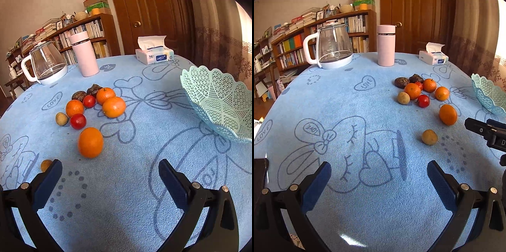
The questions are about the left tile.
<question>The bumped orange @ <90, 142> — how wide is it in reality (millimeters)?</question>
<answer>35 millimeters</answer>
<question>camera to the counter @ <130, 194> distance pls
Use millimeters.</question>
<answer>122 millimeters</answer>
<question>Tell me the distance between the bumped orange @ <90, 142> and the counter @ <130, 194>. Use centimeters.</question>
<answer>8 centimeters</answer>
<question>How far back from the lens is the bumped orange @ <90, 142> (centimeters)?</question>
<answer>15 centimeters</answer>
